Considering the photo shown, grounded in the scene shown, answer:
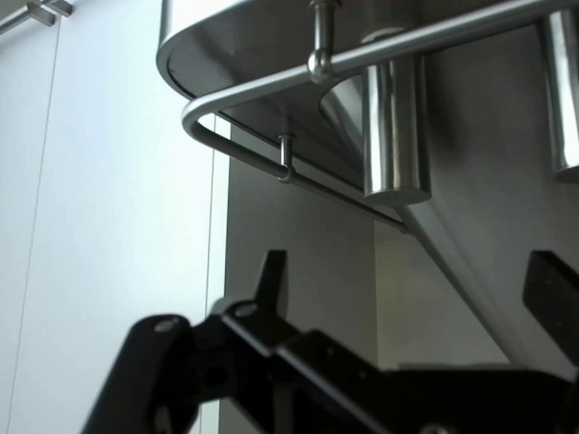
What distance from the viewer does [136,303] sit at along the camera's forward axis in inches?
16.91

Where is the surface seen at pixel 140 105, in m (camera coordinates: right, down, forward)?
(-0.157, -0.119, 0.483)

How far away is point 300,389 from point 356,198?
0.413 metres

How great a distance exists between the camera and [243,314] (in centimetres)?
11.4

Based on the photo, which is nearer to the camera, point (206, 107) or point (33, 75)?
point (206, 107)

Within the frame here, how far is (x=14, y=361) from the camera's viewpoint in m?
0.519

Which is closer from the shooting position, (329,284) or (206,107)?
(206,107)

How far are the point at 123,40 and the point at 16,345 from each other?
0.367 m

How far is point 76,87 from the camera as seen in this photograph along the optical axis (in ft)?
1.832

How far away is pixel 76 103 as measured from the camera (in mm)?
551

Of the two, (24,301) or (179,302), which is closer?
(179,302)

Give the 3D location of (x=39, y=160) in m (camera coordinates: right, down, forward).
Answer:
(-0.308, -0.071, 0.573)

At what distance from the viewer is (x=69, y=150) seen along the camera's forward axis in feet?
1.772

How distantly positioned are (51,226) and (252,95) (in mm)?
414

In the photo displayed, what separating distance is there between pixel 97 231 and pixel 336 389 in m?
0.453

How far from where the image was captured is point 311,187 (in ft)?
1.213

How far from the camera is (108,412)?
0.085 metres

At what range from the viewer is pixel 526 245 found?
240mm

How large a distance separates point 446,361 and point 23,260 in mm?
533

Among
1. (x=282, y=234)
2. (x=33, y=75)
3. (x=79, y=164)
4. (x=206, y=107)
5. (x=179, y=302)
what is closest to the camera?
(x=206, y=107)

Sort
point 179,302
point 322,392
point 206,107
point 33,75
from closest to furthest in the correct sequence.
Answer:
1. point 322,392
2. point 206,107
3. point 179,302
4. point 33,75

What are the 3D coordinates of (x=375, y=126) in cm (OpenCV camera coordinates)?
(3.8, -4.0, 19.3)

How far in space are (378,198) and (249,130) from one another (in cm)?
16.4
